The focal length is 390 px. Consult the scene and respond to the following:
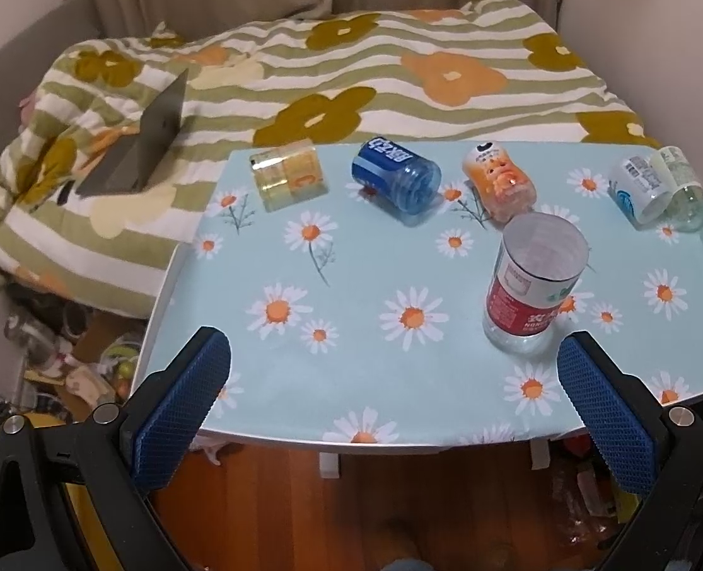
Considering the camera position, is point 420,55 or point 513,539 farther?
point 420,55

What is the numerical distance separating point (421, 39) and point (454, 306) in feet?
3.369

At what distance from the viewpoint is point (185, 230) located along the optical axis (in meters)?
0.756

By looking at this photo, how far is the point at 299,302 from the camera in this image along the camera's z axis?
15.49 inches

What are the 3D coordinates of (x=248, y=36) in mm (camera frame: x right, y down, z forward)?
(-409, -889, 1187)

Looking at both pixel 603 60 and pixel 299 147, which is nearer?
pixel 299 147

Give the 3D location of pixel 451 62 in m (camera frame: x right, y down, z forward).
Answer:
(0.278, -0.635, 0.956)

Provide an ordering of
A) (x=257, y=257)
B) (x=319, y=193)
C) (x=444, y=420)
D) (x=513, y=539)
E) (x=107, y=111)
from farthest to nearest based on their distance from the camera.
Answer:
(x=107, y=111) → (x=513, y=539) → (x=319, y=193) → (x=257, y=257) → (x=444, y=420)

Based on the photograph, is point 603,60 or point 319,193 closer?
point 319,193

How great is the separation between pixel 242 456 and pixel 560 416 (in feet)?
3.147

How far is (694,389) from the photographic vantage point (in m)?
0.270

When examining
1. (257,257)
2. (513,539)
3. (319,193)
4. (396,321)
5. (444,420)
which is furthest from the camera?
(513,539)

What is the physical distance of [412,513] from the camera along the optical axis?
89.4 centimetres

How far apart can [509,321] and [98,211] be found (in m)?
0.908

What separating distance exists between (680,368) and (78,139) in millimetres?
1391

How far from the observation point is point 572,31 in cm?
110.2

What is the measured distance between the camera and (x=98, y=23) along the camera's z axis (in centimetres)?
121.0

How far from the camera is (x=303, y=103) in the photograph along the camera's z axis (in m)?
0.922

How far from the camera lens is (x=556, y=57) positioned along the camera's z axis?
2.988 feet

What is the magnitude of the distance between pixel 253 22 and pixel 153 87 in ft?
1.885

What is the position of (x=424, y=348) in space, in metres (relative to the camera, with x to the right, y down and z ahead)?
(0.066, 0.059, 0.351)

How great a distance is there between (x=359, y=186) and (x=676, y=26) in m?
1.000

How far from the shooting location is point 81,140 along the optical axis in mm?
893
